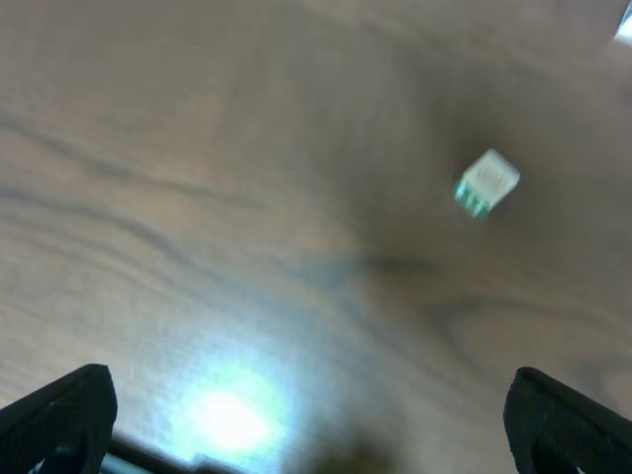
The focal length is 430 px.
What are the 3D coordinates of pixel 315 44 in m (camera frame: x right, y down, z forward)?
(-0.001, -0.167, 0.369)

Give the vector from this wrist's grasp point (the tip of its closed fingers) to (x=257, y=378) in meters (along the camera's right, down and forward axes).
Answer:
(-0.040, 0.071, 0.221)

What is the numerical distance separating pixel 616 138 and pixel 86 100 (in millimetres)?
442

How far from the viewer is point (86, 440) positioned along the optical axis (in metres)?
0.084

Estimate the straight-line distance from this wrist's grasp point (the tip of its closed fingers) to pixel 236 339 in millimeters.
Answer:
238

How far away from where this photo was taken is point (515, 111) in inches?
13.72

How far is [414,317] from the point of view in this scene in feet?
1.049

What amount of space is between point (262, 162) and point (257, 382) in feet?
0.564

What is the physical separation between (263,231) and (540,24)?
29.1 cm

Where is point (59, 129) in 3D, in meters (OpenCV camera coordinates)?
(-0.223, -0.093, 0.364)

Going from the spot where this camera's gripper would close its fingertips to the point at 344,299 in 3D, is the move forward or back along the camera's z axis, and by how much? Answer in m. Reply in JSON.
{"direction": "forward", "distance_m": 0.230}

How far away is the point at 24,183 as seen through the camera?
355 mm

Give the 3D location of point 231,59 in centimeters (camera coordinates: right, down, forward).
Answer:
(-7.4, -15.4, 36.9)

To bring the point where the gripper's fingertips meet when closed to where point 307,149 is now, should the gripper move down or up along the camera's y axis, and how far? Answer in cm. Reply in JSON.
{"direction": "up", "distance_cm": 10.5}

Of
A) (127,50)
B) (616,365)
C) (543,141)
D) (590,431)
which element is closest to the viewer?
(590,431)

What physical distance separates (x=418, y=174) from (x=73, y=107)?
302 millimetres

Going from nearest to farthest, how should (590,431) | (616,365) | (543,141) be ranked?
(590,431) < (616,365) < (543,141)

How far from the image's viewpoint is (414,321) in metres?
0.319

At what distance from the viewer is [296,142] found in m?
0.351

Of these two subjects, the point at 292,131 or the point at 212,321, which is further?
the point at 292,131

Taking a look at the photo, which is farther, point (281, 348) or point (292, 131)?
point (292, 131)

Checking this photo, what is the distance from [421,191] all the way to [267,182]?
0.123 m

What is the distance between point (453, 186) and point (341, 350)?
0.505 ft

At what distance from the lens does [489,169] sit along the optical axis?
309 millimetres

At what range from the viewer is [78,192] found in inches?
13.83

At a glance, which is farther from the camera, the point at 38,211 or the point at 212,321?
the point at 38,211

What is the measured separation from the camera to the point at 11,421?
65 millimetres
